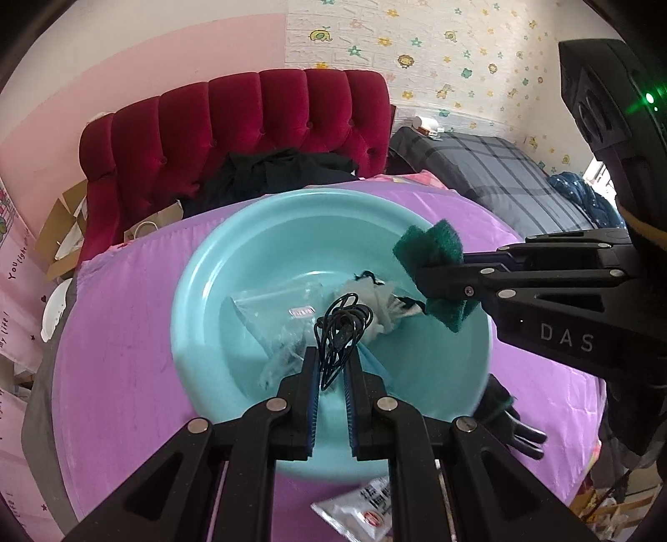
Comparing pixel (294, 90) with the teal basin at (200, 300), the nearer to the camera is the teal basin at (200, 300).
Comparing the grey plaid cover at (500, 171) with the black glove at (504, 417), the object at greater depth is the grey plaid cover.
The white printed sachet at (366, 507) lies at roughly 16.3 centimetres from the camera.
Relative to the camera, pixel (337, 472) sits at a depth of 12.5 centimetres.
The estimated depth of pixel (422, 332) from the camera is 26.1 centimetres.
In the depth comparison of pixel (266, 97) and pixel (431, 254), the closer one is pixel (431, 254).
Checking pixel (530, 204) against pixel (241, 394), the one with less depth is pixel (241, 394).
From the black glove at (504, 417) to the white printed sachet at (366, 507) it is 16.3 centimetres.
